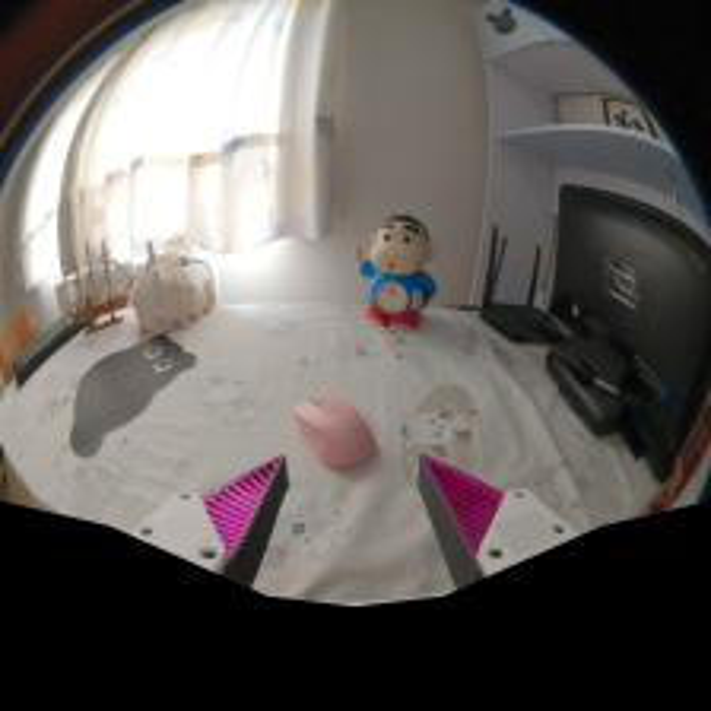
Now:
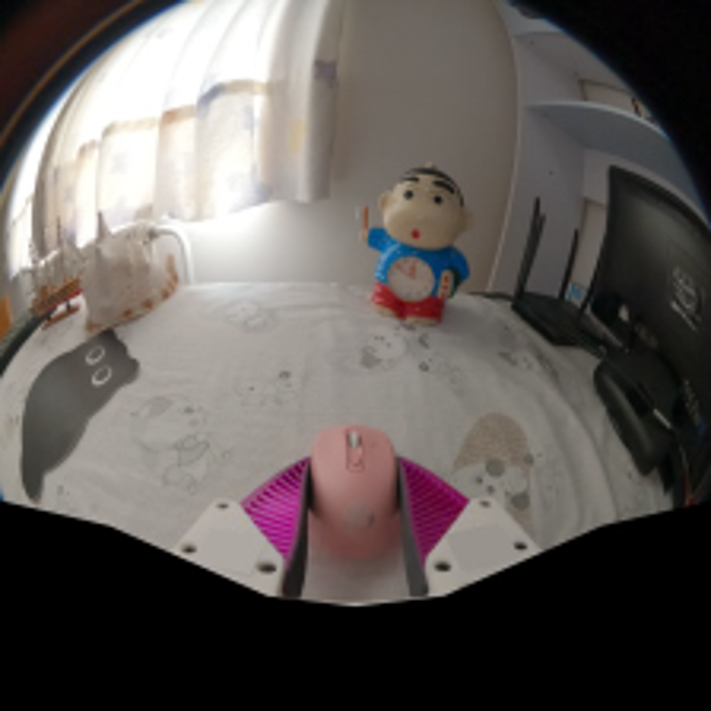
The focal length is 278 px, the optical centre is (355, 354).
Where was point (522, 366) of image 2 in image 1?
[478, 356]
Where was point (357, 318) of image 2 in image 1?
[354, 327]
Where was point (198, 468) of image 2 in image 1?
[248, 412]
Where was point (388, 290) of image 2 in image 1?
[377, 306]
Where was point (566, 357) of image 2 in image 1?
[525, 350]
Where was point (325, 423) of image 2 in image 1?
[331, 387]
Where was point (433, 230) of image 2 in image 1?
[404, 261]
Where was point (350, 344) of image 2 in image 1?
[349, 343]
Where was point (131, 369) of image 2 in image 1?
[189, 360]
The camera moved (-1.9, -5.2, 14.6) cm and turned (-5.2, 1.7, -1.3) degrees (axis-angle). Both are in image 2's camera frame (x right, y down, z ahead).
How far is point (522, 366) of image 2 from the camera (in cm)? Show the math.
Match in image 1: (478, 356)
Lens distortion: too large to triangulate
Depth by eye ~ 34.2 cm
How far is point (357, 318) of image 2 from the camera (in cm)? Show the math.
Match in image 1: (354, 327)
Lens distortion: small
With the camera's turn undone = (354, 327) rotated by (5.2, -1.7, 1.3) degrees = (347, 301)
Shift in y = 301 - 318 = -17 px
Pixels from centre = 301 - 354 = -53 px
Depth = (focal length * move down - pixels from centre * move ahead) / shift = (278 * (-5.2) - (-53) * 14.6) / (-17) = (-1445.6 - (-773.8)) / (-17) = -671.8 / (-17) = 39.5 cm
